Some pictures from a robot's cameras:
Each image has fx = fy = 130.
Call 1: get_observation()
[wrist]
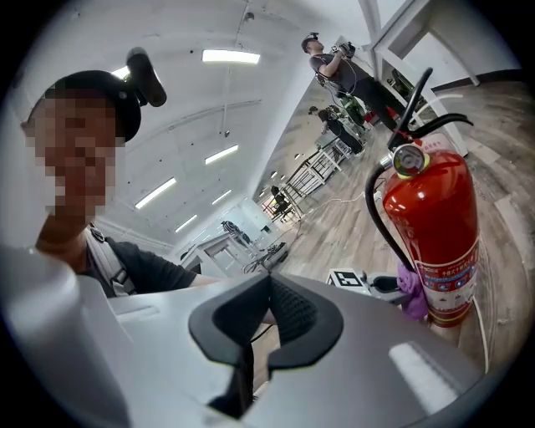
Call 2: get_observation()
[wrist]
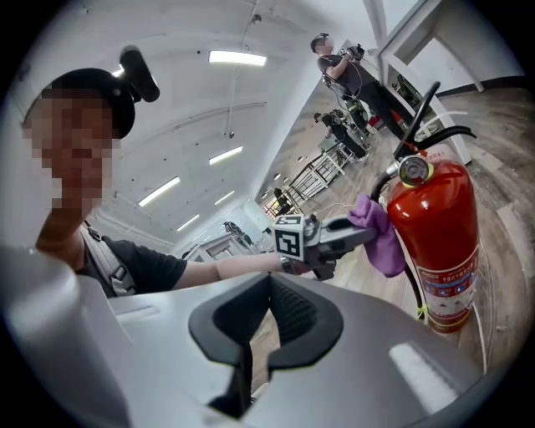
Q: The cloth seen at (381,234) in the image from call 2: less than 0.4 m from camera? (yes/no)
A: Yes
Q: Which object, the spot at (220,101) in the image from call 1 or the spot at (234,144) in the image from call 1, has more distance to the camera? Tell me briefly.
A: The spot at (234,144) in the image from call 1 is farther.
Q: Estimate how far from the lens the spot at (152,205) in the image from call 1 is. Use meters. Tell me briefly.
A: Approximately 3.60 m.
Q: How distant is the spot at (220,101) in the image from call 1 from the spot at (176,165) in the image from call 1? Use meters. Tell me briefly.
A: About 2.31 m apart.
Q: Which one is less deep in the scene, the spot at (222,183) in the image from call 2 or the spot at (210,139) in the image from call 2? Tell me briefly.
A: It looks like the spot at (210,139) in the image from call 2 is nearer.
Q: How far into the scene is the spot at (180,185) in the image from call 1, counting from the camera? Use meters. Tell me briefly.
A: About 4.15 m.
